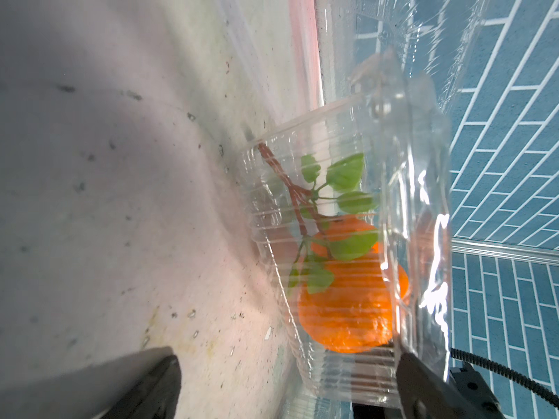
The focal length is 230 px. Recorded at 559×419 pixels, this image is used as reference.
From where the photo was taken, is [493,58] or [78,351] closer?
[78,351]

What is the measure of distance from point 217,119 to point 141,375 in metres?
0.096

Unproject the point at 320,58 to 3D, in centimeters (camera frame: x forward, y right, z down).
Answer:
(25.2, 4.4, -14.8)

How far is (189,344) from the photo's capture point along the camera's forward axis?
0.334ft

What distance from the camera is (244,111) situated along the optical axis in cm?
12.6

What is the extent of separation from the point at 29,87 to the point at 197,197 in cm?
5.4

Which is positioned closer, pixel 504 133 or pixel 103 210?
pixel 103 210

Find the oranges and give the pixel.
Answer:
[348,308]

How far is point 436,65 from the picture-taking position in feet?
1.280

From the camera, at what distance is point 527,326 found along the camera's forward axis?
0.596 m

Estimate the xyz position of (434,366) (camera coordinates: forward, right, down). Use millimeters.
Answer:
(113, 80, 76)

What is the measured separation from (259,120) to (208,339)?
11.5 centimetres

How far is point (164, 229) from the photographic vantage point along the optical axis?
85 millimetres

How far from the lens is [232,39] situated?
0.365 feet

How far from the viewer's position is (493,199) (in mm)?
574

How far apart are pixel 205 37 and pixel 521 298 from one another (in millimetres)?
957

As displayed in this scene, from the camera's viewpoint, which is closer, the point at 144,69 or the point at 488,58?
the point at 144,69

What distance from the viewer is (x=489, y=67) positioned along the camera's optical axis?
0.371 metres

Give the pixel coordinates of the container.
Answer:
(360, 126)
